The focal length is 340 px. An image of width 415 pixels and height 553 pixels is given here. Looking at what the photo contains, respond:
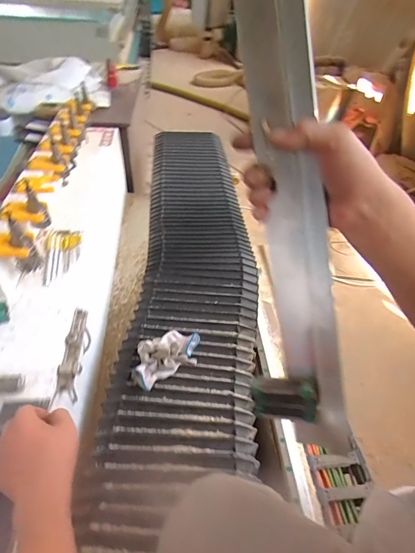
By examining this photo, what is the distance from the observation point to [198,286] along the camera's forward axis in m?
1.035

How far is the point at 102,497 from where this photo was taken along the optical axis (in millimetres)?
659

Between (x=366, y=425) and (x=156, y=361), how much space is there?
1.007 metres

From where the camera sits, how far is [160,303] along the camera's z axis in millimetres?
1004

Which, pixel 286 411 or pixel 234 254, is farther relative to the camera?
pixel 234 254

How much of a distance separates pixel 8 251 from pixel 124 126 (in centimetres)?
101.9

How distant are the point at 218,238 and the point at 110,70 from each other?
1338mm

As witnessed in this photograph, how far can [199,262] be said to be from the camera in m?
1.090

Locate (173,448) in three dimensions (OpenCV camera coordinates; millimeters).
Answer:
(-73, 369, 723)

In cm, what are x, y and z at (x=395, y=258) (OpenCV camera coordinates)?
(19.3, -1.8, 35.0)

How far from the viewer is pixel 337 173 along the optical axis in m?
0.316

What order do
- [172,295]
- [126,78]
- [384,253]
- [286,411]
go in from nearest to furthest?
[384,253] < [286,411] < [172,295] < [126,78]

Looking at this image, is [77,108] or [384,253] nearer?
[384,253]

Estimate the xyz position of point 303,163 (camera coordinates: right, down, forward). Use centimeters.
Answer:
(9.2, -10.8, 32.7)

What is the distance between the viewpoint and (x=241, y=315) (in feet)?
3.116

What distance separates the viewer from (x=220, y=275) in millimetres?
1064

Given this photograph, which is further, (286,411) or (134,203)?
(134,203)

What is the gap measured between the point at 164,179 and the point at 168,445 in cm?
113.4

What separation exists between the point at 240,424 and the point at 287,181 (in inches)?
23.76

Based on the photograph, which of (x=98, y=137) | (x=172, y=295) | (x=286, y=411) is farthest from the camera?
(x=98, y=137)

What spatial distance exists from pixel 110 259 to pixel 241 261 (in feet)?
1.779

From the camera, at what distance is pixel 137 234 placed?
151.1 cm

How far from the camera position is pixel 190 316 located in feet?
3.176
